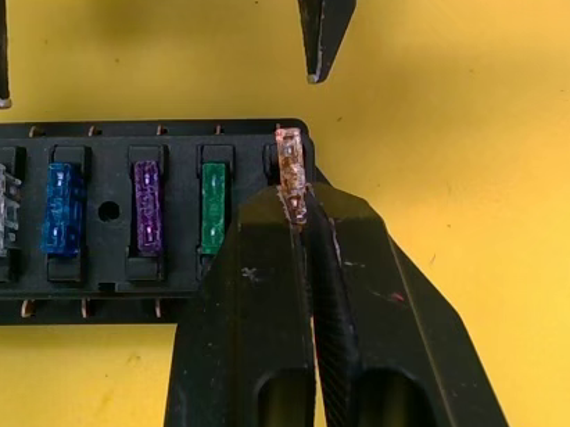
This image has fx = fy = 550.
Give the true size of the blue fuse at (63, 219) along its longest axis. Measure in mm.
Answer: Roughly 20 mm.
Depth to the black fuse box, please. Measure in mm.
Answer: Roughly 122 mm.
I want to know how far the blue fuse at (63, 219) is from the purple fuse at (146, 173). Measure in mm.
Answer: Roughly 21 mm.
